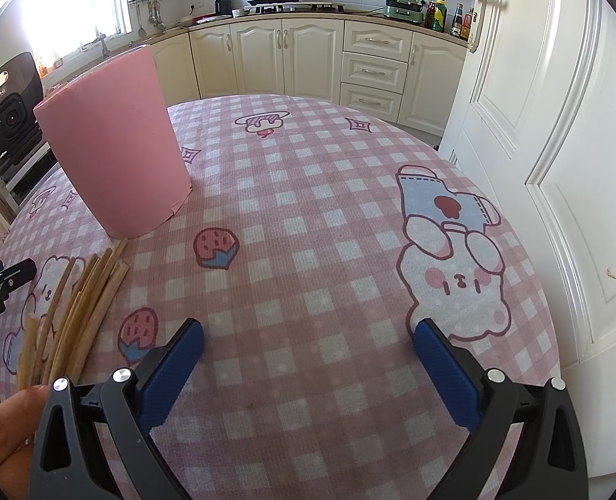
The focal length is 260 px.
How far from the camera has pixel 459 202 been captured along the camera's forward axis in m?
0.159

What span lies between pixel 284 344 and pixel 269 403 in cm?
2.7

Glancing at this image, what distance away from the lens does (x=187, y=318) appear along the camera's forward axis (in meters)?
0.113

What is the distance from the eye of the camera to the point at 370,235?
14.3 cm

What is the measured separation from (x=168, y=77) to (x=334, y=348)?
2069 mm

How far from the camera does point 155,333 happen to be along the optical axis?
0.353ft

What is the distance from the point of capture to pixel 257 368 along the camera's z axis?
0.101m

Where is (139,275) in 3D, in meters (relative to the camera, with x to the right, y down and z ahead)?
(-0.097, 0.015, 0.127)

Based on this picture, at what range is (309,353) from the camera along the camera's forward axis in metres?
0.105

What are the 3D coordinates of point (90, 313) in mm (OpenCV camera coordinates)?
(-123, 36, 104)

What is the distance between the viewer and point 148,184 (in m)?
0.129

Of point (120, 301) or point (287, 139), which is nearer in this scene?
point (120, 301)

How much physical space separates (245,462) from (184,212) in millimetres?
147

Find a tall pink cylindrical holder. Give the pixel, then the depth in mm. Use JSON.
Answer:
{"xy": [114, 144], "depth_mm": 96}

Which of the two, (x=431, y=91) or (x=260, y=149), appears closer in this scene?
(x=260, y=149)

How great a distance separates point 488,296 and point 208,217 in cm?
17.2

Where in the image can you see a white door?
(560,144)

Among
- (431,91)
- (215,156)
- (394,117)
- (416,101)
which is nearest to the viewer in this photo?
(215,156)

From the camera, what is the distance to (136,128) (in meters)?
0.102
